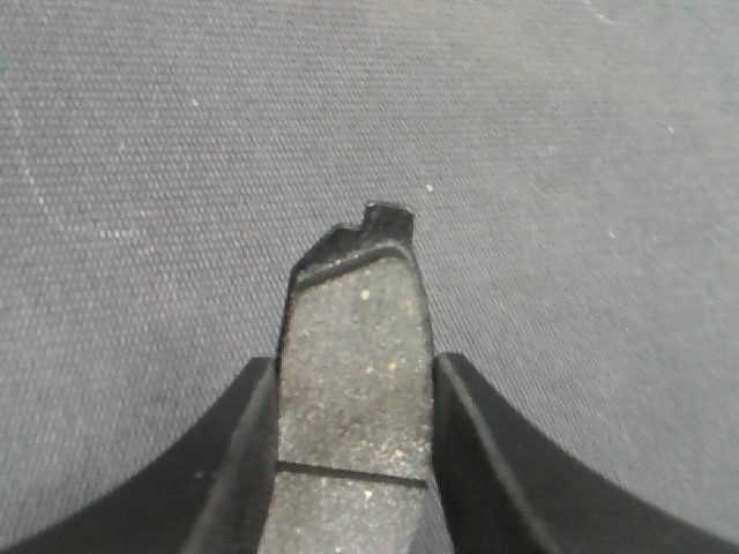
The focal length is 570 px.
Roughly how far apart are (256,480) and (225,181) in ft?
0.329

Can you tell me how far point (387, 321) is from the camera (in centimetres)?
11.0

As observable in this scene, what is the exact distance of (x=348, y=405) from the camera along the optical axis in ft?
0.354

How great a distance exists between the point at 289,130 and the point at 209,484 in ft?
0.421

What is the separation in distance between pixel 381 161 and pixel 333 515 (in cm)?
11.6

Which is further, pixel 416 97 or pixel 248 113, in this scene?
pixel 416 97

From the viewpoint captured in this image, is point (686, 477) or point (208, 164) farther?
point (686, 477)

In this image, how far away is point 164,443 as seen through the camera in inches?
6.09

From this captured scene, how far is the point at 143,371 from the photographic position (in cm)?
15.5

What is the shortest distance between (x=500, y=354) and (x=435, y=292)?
31 millimetres

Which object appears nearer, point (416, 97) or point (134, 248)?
point (134, 248)

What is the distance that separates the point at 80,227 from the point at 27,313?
26mm

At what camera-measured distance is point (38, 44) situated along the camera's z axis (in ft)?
0.524

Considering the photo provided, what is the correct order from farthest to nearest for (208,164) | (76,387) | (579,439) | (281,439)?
1. (579,439)
2. (208,164)
3. (76,387)
4. (281,439)

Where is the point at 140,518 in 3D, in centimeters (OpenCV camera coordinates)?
(-2.5, 3.0, 6.5)

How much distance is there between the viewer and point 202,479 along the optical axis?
72 mm

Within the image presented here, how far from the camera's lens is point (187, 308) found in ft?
0.529

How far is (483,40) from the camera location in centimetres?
21.3

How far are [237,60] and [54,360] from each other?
0.334ft

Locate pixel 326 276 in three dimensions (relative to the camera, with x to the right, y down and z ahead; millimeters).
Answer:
(-6, 5, 110)

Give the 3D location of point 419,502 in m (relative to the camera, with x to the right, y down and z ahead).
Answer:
(0.012, 0.049, 0.110)

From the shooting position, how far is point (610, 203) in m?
0.220

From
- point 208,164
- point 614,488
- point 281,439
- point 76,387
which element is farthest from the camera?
point 208,164
